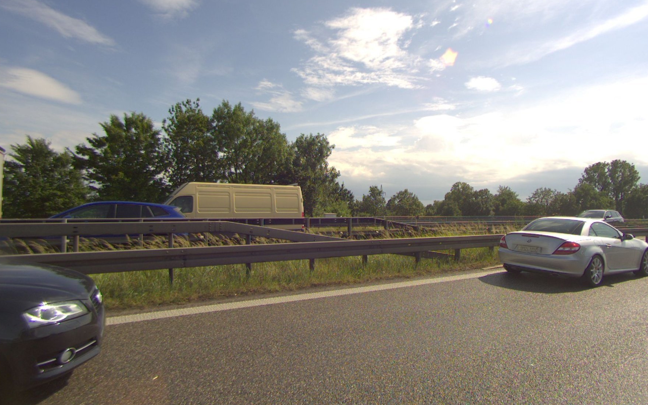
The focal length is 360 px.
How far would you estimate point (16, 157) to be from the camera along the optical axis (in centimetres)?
1413

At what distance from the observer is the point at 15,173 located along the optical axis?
46.1 feet

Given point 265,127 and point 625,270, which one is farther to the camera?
point 265,127

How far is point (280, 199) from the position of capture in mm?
15724

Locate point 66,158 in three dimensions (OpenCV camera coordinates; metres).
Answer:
(-23.15, -3.84, 32.71)

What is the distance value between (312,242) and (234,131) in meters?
22.4

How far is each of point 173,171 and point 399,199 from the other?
54.6 metres

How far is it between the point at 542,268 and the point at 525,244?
55 cm

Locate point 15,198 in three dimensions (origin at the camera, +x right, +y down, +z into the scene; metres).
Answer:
(-11.89, -0.14, 14.03)

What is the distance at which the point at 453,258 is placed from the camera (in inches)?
348

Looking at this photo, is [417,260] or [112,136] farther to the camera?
[112,136]

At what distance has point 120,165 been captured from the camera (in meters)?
26.8

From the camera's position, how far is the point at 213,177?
29359mm

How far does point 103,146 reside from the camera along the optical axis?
25.1 meters

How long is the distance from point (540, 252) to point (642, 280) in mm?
2375

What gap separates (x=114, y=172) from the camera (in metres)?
28.7

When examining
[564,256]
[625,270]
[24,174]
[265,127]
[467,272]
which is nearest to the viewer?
[564,256]

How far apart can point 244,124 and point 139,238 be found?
2241 cm

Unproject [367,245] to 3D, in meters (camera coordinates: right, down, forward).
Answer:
(0.94, 0.87, 7.68)

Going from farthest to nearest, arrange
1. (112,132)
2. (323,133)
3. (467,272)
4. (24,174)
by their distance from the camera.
(323,133) → (112,132) → (24,174) → (467,272)

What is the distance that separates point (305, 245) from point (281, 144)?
2222 centimetres

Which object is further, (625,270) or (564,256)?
(625,270)

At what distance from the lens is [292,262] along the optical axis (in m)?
7.86
